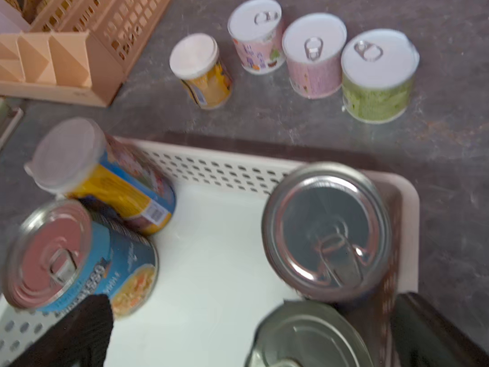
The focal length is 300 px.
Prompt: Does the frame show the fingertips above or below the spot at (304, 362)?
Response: Above.

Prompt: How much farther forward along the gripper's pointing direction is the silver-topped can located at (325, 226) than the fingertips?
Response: Approx. 3.8 in.

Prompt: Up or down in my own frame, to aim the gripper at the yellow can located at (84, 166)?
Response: Down.

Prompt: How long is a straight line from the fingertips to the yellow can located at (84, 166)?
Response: Approx. 8.2 in.

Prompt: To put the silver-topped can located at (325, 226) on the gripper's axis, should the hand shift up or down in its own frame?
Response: Down.

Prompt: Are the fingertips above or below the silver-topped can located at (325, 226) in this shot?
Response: Below.

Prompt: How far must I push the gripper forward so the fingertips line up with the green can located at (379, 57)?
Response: Approx. 10.3 in.

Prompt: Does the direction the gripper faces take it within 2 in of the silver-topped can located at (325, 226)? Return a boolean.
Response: False

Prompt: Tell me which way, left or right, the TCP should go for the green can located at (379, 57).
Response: Right.

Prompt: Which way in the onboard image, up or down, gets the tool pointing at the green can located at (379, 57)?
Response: Up.

